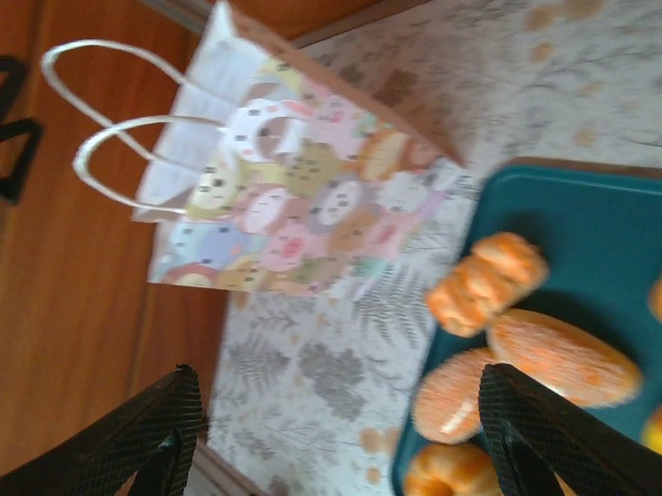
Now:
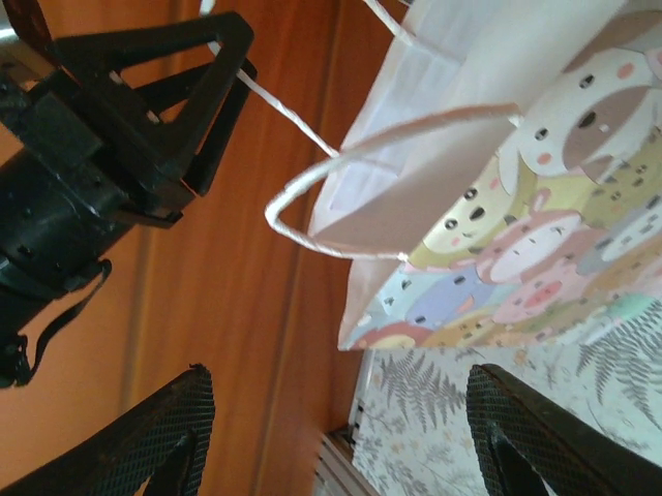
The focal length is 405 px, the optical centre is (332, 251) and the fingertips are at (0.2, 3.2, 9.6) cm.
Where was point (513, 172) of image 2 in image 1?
[232, 158]
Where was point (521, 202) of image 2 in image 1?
[244, 177]
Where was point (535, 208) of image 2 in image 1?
[254, 181]
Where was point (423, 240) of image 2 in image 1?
[191, 199]
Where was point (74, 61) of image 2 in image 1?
out of view
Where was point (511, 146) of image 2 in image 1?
[225, 144]
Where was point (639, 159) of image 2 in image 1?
[305, 156]
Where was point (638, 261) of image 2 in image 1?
[356, 229]
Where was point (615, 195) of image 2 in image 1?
[302, 177]
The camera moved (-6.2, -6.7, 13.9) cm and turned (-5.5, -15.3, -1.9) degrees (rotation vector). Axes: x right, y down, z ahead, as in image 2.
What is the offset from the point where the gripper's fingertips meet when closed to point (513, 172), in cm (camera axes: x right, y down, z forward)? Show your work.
In image 1: (232, 158)
Lens distortion: small
Without the rotation = (232, 158) rotated by (5.5, 15.3, 1.9) degrees = (345, 118)
Parallax in x = 345 - 513 = -168 px
Pixels from centre = 345 - 332 = 13 px
Depth = (focal length * move right - pixels from centre * move ahead) / parallax = (405 * (-6.2) - 13 * 13.9) / (-168) = (-2511 - 180.7) / (-168) = -2691.7 / (-168) = 16.0 cm
Right of the camera = (x - centre x) * depth / focal length = (513 - 332) * 16.0 / 405 = 7.2 cm
Down from the camera = (y - centre y) * depth / focal length = (172 - 251) * 16.0 / 405 = -3.1 cm
Offset = (right, down, depth) - fingertips = (7.2, -3.1, 16.0) - (0.2, 3.2, 9.6) = (7.0, -6.3, 6.4) cm
Would the fingertips close on that exact spot? no
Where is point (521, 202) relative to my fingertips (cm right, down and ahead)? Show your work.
In image 1: (244, 177)
Lens distortion: small
Without the rotation = (244, 177) rotated by (5.5, 15.3, 1.9) degrees = (356, 137)
Parallax in x = 356 - 521 = -165 px
Pixels from centre = 356 - 332 = 24 px
Depth = (focal length * move right - pixels from centre * move ahead) / parallax = (405 * (-6.2) - 24 * 13.9) / (-165) = (-2511 - 333.6) / (-165) = -2844.6 / (-165) = 17.2 cm
Right of the camera = (x - centre x) * depth / focal length = (521 - 332) * 17.2 / 405 = 8.0 cm
Down from the camera = (y - centre y) * depth / focal length = (202 - 251) * 17.2 / 405 = -2.1 cm
Offset = (right, down, depth) - fingertips = (8.0, -2.1, 17.2) - (0.2, 3.2, 9.6) = (7.8, -5.3, 7.6) cm
Would the fingertips close on that exact spot? no
